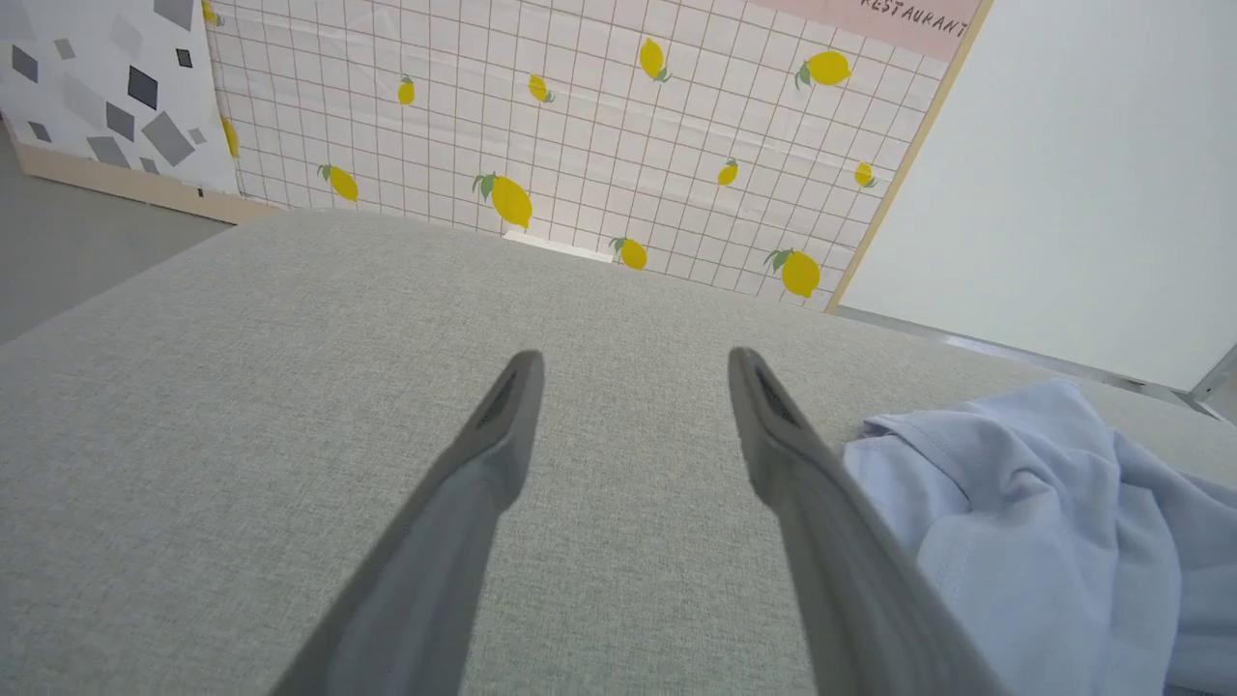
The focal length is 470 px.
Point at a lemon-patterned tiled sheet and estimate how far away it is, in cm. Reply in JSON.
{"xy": [676, 133], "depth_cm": 83.7}
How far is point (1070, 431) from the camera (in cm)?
25.3
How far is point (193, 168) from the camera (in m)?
0.963
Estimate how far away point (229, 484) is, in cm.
19.1
